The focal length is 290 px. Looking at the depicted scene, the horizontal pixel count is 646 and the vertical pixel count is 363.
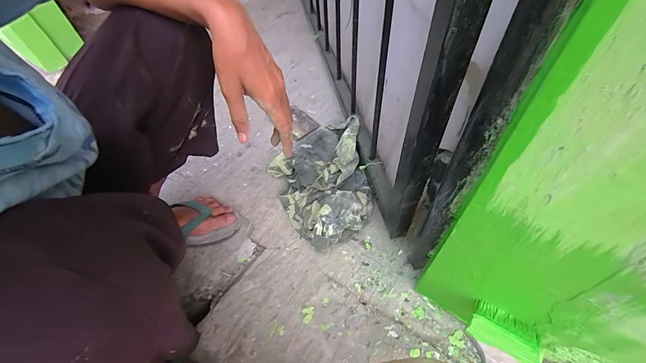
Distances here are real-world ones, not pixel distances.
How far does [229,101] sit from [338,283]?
0.360 meters

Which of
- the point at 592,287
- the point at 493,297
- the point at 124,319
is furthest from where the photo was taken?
the point at 493,297

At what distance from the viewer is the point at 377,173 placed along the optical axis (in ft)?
1.860

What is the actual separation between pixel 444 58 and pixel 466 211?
0.151m

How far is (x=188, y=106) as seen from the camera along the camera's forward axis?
0.387 m

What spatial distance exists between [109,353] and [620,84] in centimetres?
31.6

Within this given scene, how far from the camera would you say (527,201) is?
0.247 metres

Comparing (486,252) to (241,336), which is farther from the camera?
(241,336)

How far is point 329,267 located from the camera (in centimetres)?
53.9

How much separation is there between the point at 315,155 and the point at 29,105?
1.563 feet

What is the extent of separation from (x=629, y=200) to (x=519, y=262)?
126mm

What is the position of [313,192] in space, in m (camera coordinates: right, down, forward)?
(-0.021, 0.023, 0.611)

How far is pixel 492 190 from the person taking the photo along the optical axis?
0.263m

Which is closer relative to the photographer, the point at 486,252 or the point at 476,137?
the point at 476,137

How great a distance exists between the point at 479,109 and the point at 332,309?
0.385 meters

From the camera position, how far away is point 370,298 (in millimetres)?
499

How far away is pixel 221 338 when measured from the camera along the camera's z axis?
47.2cm

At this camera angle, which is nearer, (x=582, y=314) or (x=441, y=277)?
(x=582, y=314)

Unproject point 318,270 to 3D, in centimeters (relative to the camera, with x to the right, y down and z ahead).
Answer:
(-0.8, 16.4, 53.5)

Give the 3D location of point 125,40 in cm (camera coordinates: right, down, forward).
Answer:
(-21.6, -15.4, 31.8)

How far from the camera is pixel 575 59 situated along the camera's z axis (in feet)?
0.549

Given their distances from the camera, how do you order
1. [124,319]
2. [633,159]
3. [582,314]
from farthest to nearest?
[582,314] → [633,159] → [124,319]

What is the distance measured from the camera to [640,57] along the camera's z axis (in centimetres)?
15.1
